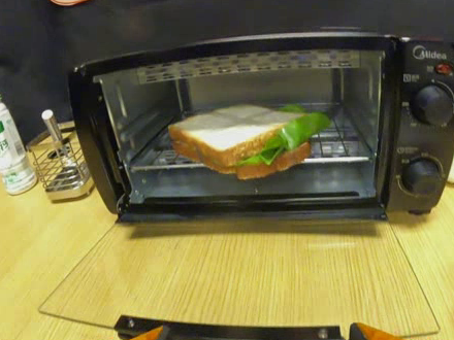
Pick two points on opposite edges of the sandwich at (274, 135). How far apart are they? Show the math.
Physical span ≈ 13.8 cm
Endpoints: (184, 156), (331, 122)
Span in the image = √((331 - 184)² + (156 - 122)²) = 151 px
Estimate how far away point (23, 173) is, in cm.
43.7
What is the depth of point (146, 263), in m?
0.303
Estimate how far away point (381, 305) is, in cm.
23.4
